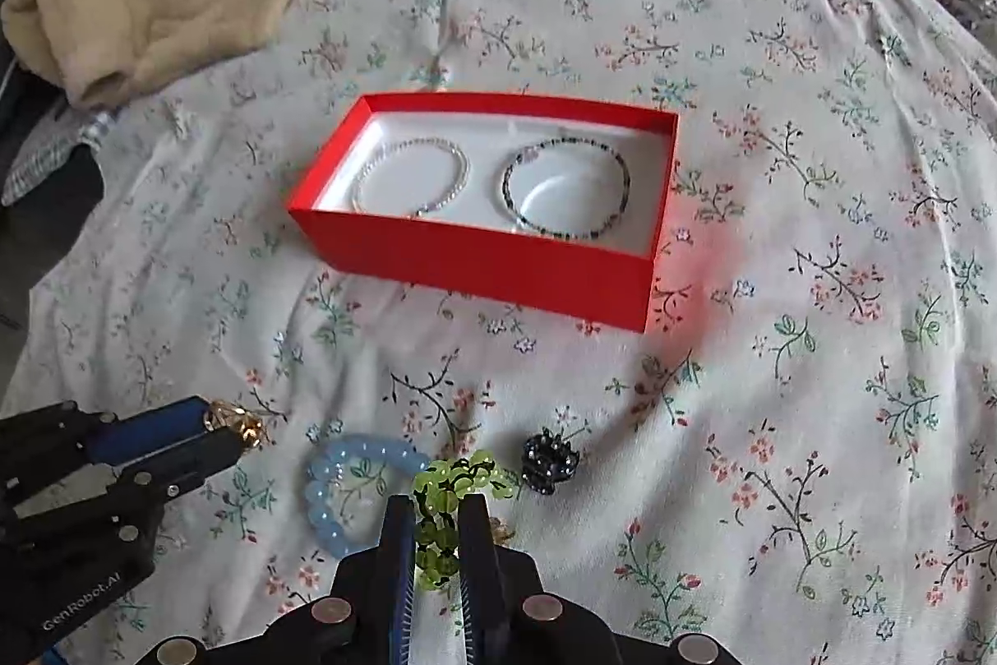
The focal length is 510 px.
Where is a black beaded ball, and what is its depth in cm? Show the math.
Pixel: (551, 459)
Edge pixels: (523, 479), (568, 443)
Size in pixels = √((568 - 523)² + (479 - 443)²) = 58 px
True size ≈ 2.4 cm
Distance = focal length · true size / size in pixels = 510 · 2.4 / 58 = 21.1 cm
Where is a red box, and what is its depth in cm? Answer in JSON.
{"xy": [593, 281], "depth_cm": 20.1}
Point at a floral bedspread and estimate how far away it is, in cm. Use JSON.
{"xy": [844, 459], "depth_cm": 16.2}
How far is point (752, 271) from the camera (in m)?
0.206
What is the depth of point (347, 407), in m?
0.252
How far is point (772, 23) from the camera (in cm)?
24.0
